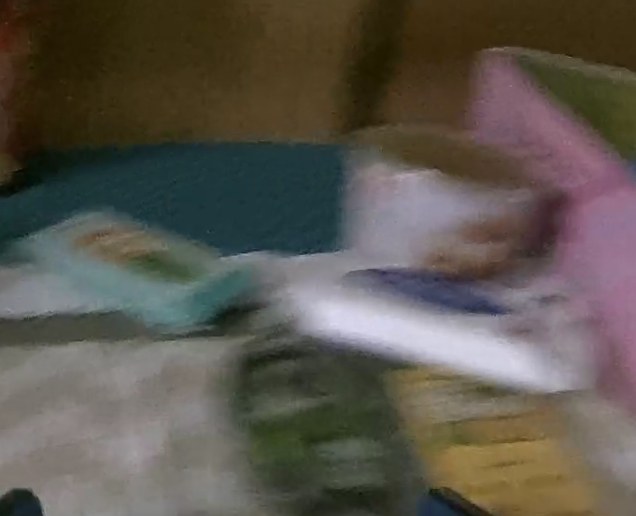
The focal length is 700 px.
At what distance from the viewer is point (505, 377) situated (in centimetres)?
21.1

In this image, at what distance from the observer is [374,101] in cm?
50.2

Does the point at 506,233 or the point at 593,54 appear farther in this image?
the point at 593,54

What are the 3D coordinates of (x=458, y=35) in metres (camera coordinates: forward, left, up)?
(0.484, -0.104, 0.162)

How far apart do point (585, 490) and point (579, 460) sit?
0.98 inches

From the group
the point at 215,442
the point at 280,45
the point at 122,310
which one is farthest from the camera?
the point at 280,45

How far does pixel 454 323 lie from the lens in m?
0.220

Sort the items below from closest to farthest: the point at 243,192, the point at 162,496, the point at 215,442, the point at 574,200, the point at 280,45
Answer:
the point at 162,496 → the point at 215,442 → the point at 574,200 → the point at 243,192 → the point at 280,45

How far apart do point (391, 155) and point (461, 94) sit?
0.251 metres

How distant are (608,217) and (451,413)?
0.377ft

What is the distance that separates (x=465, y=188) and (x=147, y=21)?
270 mm

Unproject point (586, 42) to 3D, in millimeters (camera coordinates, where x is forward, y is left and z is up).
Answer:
(502, -213, 172)

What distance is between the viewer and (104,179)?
0.360 m

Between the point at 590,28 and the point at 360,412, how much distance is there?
426 millimetres

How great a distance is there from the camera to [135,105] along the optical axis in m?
0.457

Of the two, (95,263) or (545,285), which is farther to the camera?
(545,285)

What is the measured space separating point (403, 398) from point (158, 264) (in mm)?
109

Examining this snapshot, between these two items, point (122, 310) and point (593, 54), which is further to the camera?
point (593, 54)

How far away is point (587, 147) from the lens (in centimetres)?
28.2

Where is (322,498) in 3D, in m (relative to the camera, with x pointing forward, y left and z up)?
(0.172, -0.002, -0.062)

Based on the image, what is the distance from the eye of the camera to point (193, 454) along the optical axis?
190 millimetres

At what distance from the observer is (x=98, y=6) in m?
0.416

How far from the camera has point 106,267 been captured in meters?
0.255
